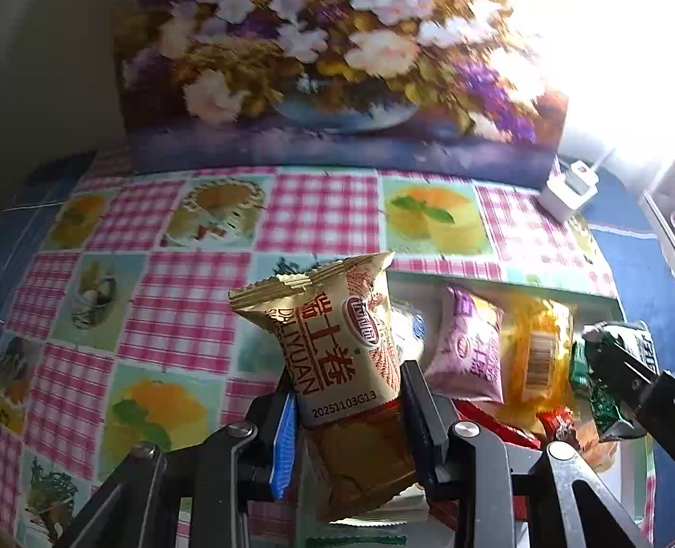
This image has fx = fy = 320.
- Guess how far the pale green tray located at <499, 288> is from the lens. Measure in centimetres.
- around 25.8 cm
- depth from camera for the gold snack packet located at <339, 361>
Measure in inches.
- around 4.0 in
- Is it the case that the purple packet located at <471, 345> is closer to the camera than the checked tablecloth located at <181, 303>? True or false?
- true
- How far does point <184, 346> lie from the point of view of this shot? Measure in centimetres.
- around 25.7 cm
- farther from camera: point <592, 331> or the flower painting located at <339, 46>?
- the flower painting located at <339, 46>
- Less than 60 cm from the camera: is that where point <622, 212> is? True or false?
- true
